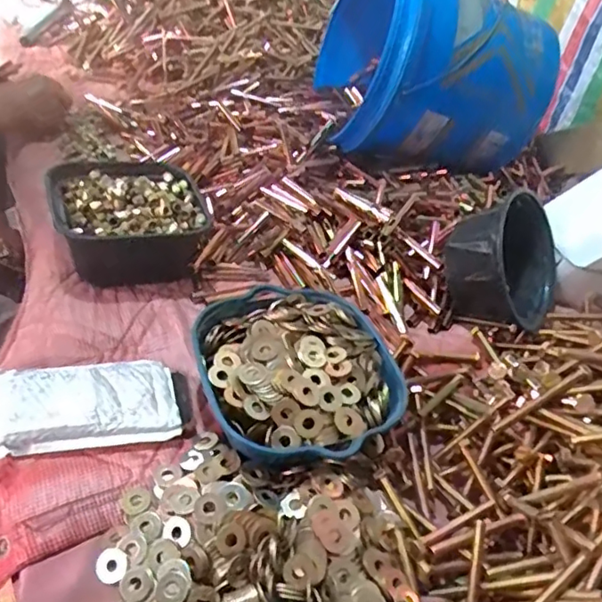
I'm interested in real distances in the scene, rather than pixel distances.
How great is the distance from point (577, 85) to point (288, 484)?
96.4cm

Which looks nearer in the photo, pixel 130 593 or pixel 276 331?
pixel 130 593

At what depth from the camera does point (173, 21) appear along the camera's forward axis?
1.204 metres

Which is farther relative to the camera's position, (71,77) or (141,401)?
(71,77)

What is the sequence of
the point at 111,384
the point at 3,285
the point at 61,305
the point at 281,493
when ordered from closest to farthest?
the point at 281,493 → the point at 111,384 → the point at 61,305 → the point at 3,285

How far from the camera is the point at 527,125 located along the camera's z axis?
33.32 inches

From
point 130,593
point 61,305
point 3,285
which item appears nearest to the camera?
point 130,593

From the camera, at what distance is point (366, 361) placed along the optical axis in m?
0.559

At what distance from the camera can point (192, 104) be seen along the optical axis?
3.228ft

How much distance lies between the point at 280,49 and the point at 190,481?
0.858m

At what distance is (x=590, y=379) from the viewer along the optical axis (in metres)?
0.543

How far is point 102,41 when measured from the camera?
1.234m

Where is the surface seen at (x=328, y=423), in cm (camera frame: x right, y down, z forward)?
(2.3, 10.7, 49.9)

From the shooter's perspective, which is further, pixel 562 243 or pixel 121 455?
pixel 562 243

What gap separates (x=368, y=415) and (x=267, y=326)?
0.129m

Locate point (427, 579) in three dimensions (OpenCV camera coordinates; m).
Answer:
(0.101, 0.224, 0.456)

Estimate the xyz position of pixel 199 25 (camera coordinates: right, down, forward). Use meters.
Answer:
(-0.205, -0.552, 1.187)

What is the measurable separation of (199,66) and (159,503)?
829mm

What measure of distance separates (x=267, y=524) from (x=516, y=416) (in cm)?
24.7

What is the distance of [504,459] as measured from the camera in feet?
1.883

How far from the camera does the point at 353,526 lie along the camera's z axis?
46.7 centimetres

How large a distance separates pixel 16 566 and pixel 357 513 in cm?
27.3

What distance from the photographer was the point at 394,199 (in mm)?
801
